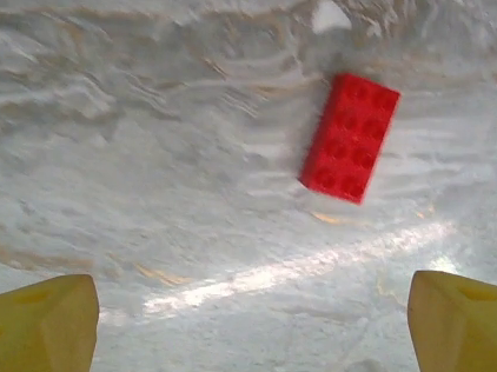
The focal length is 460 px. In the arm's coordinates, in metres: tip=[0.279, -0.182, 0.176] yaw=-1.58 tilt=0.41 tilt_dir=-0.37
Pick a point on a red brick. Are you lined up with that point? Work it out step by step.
Red brick: pixel (350, 138)
Spot straight below the gripper: (205, 172)
Gap right in the image ≈ 0.075 m
Gap up in the image ≈ 0.019 m
Image right, in the arm's axes = (cos(yaw), sin(yaw)) = (cos(-1.58), sin(-1.58)) = (-0.009, -1.000)
Image up, in the arm's axes = (-sin(yaw), cos(yaw)) = (1.000, -0.009)
Move = gap right × image right + gap up × image up = 0.075 × (-0.009, -1.000) + 0.019 × (1.000, -0.009) = (0.018, -0.075) m
Target = tip + move = (0.279, -0.182) + (0.018, -0.075) = (0.297, -0.257) m
Length of the move = √(0.018² + (-0.075)²) = 0.077 m
Lined up (within 0.02 m)? 0.077 ≥ 0.02, so no
